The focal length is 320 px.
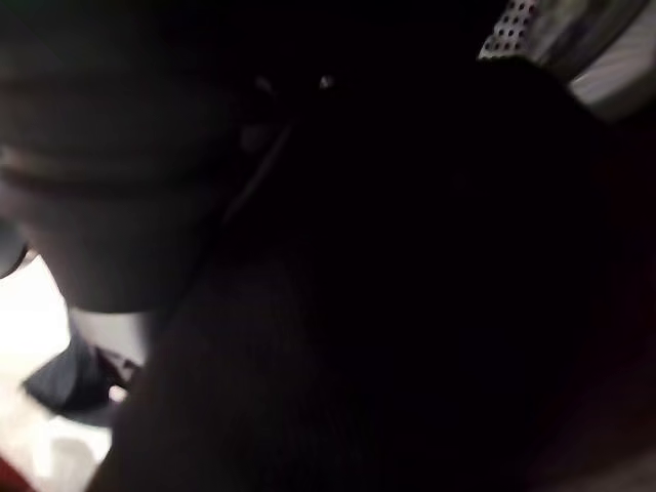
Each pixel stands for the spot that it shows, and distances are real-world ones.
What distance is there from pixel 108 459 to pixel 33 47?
10.2 cm

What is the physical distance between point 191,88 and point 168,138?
1.1 centimetres

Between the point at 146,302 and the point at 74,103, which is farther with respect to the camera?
the point at 146,302

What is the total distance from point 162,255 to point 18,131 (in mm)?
37

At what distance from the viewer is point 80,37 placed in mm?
71

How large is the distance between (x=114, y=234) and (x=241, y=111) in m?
0.039

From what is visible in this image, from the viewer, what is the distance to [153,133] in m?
0.063

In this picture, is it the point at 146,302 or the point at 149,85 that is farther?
the point at 146,302

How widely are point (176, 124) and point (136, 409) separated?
0.066m

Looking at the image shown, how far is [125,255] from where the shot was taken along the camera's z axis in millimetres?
76

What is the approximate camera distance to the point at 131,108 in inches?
2.37

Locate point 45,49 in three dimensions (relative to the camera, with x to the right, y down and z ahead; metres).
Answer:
(-0.059, -0.047, 0.071)

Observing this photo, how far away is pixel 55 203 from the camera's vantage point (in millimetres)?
71

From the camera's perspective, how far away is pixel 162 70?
61 mm

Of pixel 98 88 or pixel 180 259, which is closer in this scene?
pixel 98 88

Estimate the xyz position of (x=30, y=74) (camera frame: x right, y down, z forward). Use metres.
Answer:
(-0.064, -0.042, 0.072)

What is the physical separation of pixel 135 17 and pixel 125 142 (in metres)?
0.023

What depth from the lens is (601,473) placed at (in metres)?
0.087

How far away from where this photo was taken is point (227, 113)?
69mm

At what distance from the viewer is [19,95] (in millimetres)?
71

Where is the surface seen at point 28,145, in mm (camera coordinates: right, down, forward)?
(-59, -24, 67)
